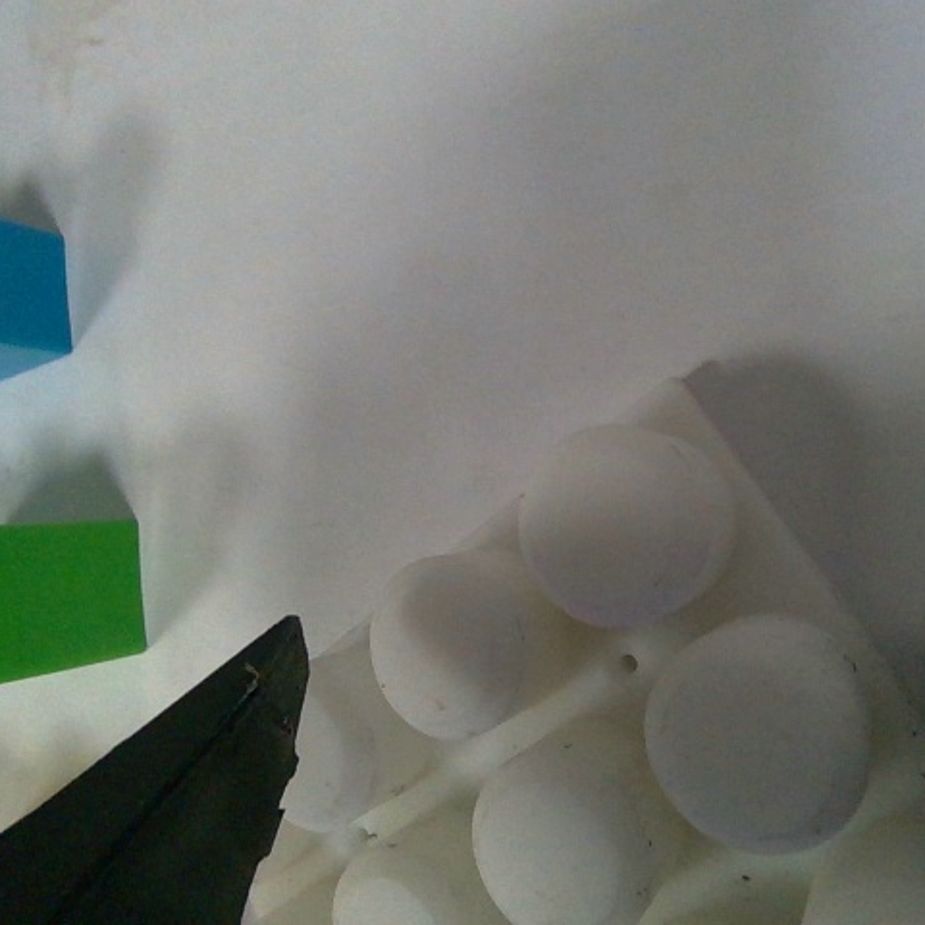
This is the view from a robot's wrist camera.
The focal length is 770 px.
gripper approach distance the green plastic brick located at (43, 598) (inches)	2.5
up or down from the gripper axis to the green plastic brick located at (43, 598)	down
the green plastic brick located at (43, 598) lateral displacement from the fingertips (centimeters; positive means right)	-12.6
